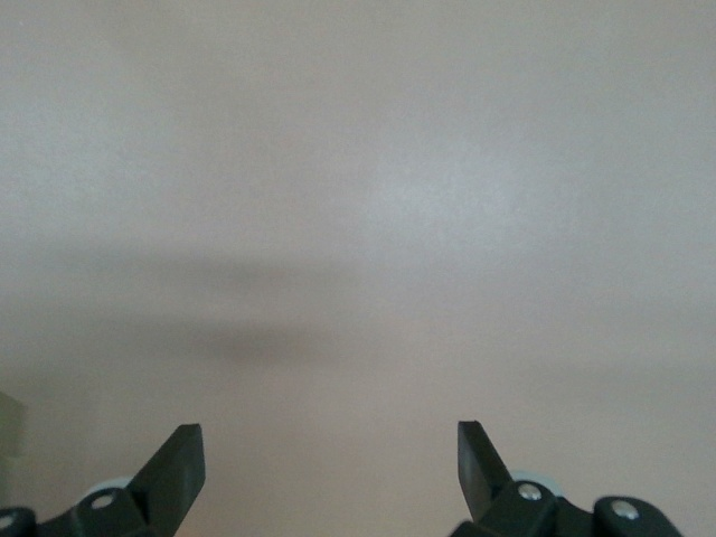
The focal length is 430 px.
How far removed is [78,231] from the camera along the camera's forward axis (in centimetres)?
45.3

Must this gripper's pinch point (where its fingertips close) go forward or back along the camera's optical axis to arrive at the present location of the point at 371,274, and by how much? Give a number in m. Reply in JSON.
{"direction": "forward", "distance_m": 0.301}

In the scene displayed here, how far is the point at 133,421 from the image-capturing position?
18.74 inches

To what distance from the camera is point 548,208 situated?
18.14 inches

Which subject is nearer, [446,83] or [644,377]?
[446,83]

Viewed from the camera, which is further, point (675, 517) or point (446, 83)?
point (675, 517)

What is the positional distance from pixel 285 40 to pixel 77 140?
238mm

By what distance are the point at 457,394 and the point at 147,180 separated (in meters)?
0.404

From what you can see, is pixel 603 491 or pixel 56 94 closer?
pixel 56 94

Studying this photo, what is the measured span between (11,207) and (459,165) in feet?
1.547

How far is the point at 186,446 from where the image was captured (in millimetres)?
134

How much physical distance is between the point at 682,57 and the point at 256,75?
1.448 ft

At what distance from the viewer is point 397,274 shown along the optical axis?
0.465 meters

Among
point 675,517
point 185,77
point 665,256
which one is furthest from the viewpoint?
point 675,517

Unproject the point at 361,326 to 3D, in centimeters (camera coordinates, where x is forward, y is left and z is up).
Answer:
(47.0, -0.1, -6.1)

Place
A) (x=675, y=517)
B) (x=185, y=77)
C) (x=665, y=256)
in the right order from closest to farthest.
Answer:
(x=185, y=77) < (x=665, y=256) < (x=675, y=517)

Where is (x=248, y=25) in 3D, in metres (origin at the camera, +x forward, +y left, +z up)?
(0.434, 0.113, 0.248)

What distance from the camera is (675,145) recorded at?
0.456 meters

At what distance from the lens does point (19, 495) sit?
48.1 centimetres

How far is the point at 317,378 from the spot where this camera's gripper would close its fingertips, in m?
0.319

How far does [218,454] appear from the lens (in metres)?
0.482

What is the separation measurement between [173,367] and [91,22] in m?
0.364

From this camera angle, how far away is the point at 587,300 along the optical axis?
1.549ft

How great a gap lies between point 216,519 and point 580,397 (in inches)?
17.14

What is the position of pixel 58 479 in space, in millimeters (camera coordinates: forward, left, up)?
(481, 339, -234)

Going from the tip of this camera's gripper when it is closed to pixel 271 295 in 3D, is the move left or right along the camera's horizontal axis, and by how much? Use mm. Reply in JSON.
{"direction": "left", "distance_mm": 85}

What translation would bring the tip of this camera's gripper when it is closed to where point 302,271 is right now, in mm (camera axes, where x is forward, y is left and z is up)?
(299, 51, 59)
